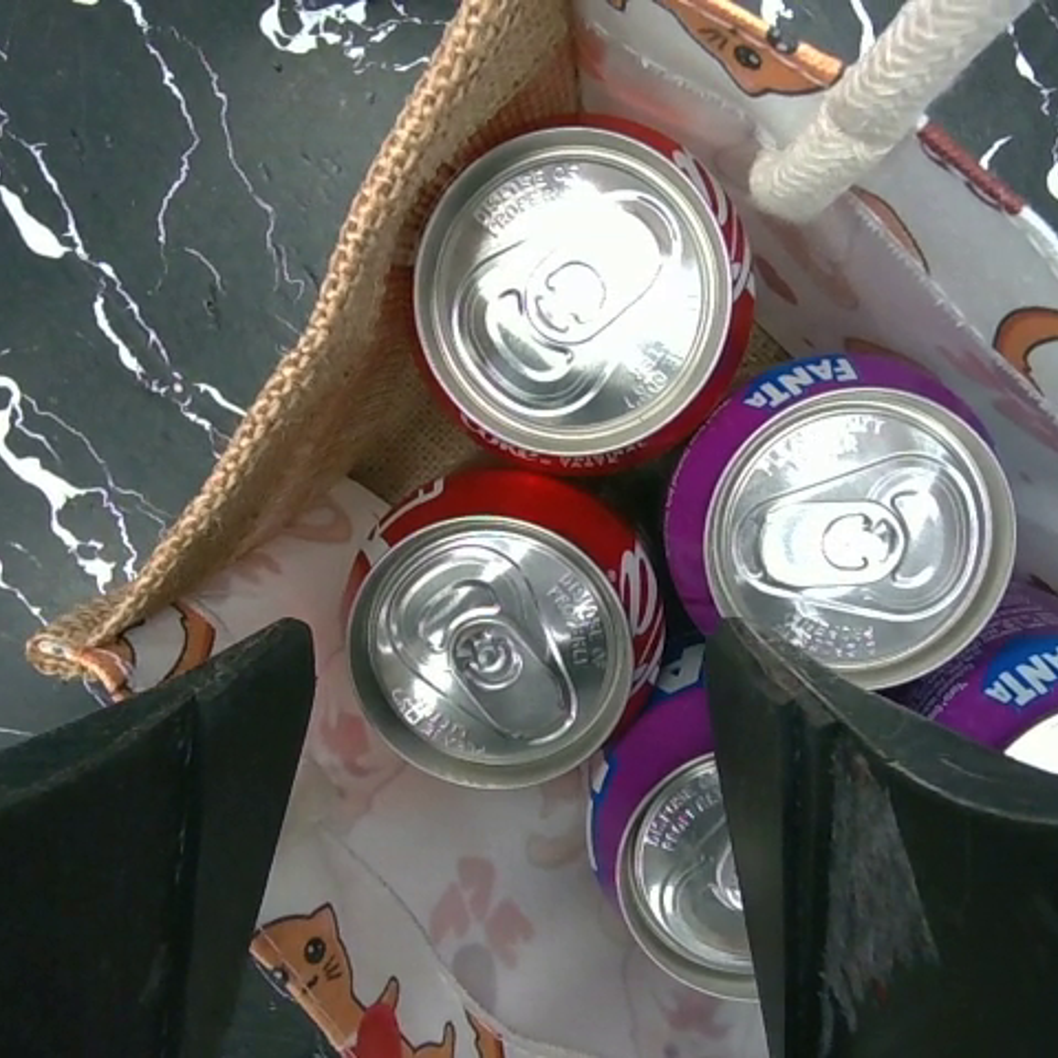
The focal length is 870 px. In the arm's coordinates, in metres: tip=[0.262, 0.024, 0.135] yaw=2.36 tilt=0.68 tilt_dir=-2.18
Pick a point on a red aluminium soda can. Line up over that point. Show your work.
Red aluminium soda can: at (508, 607)
Spot straight below the gripper: (514, 625)
Error right in the image ≈ -0.001 m
Error up in the image ≈ 0.004 m
Image right, in the arm's axes = (cos(yaw), sin(yaw)) = (cos(2.36), sin(2.36)) = (-0.710, 0.704)
Image up, in the arm's axes = (-sin(yaw), cos(yaw)) = (-0.704, -0.710)
Move = error right × image right + error up × image up = -0.001 × (-0.710, 0.704) + 0.004 × (-0.704, -0.710) = (-0.002, -0.004) m
Target = tip + move = (0.262, 0.024) + (-0.002, -0.004) = (0.260, 0.020) m
Distance to move = √((-0.002)² + (-0.004)²) = 0.004 m
Already lined up (within 0.02 m)? 0.004 < 0.02, so yes
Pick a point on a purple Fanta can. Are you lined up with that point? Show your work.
Purple Fanta can: at (660, 843)
Spot straight below the gripper: (514, 625)
Error right in the image ≈ 0.027 m
Error up in the image ≈ -0.043 m
Image right, in the arm's axes = (cos(yaw), sin(yaw)) = (cos(2.36), sin(2.36)) = (-0.710, 0.704)
Image up, in the arm's axes = (-sin(yaw), cos(yaw)) = (-0.704, -0.710)
Move = error right × image right + error up × image up = 0.027 × (-0.710, 0.704) + (-0.043) × (-0.704, -0.710) = (0.011, 0.050) m
Target = tip + move = (0.262, 0.024) + (0.011, 0.050) = (0.273, 0.074) m
Distance to move = √(0.011² + 0.050²) = 0.051 m
Lined up (within 0.02 m)? 0.051 ≥ 0.02, so no
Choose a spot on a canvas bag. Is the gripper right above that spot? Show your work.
Canvas bag: at (430, 898)
Spot straight below the gripper: (514, 625)
Error right in the image ≈ -0.021 m
Error up in the image ≈ -0.067 m
Image right, in the arm's axes = (cos(yaw), sin(yaw)) = (cos(2.36), sin(2.36)) = (-0.710, 0.704)
Image up, in the arm's axes = (-sin(yaw), cos(yaw)) = (-0.704, -0.710)
Move = error right × image right + error up × image up = -0.021 × (-0.710, 0.704) + (-0.067) × (-0.704, -0.710) = (0.062, 0.033) m
Target = tip + move = (0.262, 0.024) + (0.062, 0.033) = (0.324, 0.057) m
Distance to move = √(0.062² + 0.033²) = 0.070 m
Lined up (within 0.02 m)? 0.070 ≥ 0.02, so no
